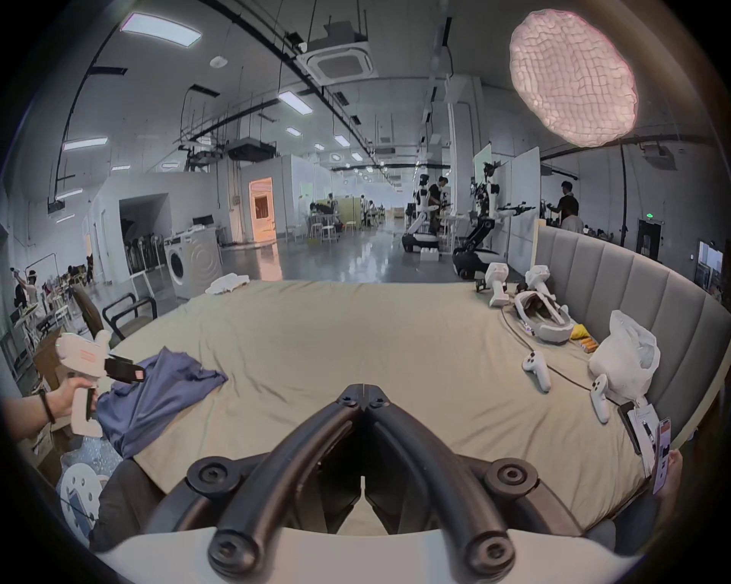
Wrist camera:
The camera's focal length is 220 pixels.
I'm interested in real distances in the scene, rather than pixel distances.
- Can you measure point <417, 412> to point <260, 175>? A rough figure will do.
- about 8.3 m
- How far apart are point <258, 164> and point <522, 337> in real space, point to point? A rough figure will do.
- about 8.4 m
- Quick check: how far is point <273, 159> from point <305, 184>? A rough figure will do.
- about 1.5 m
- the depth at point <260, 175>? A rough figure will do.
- about 6.3 m
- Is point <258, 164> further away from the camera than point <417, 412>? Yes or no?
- yes
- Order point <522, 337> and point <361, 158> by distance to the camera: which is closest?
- point <522, 337>
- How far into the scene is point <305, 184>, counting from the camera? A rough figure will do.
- about 6.7 m
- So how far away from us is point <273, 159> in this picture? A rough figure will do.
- about 6.1 m
